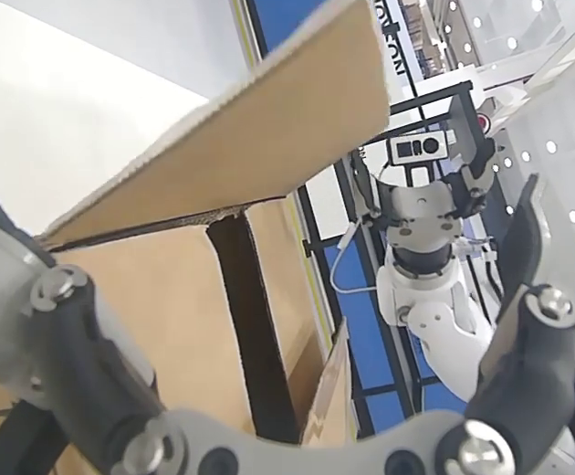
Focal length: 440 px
Query: The spot at column 530, row 40 — depth, in m?
Result: 4.96 metres
Query: The spot at column 466, row 1 — depth, in m?
Result: 5.17 metres
Query: The spot at column 101, row 155 — depth, in m?
Result: 0.42 metres
Query: The spot at column 59, row 91 — depth, in m?
Result: 0.38 metres
Query: The spot at column 188, row 437 — depth, in m?
Result: 0.07 metres
Query: The spot at column 218, row 81 — depth, in m?
Result: 2.51 metres
